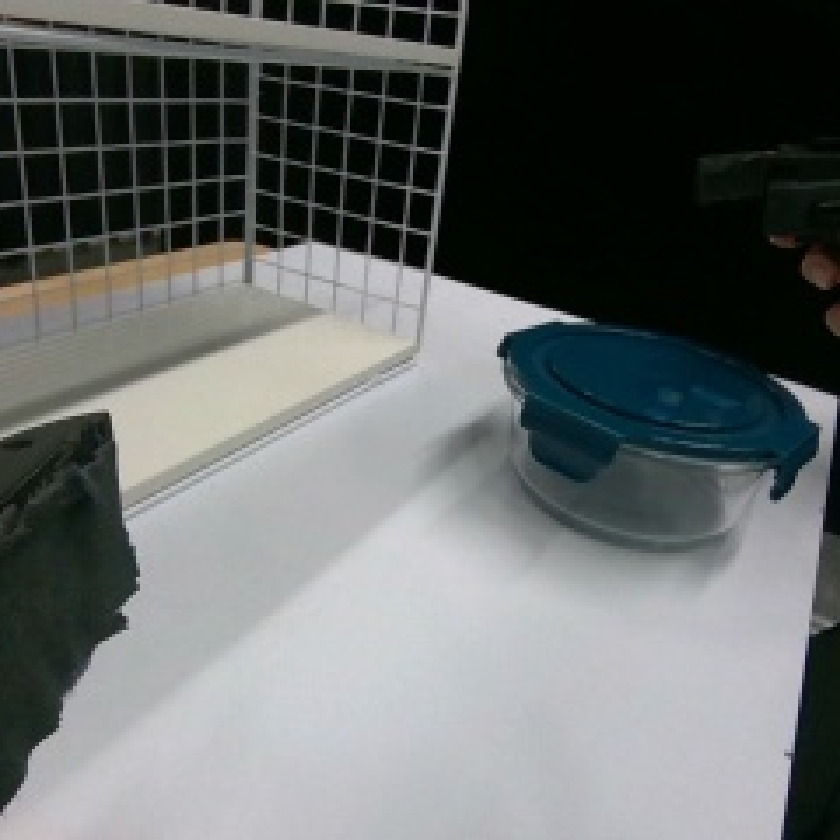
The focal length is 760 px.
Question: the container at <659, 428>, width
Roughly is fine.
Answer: 132 mm.

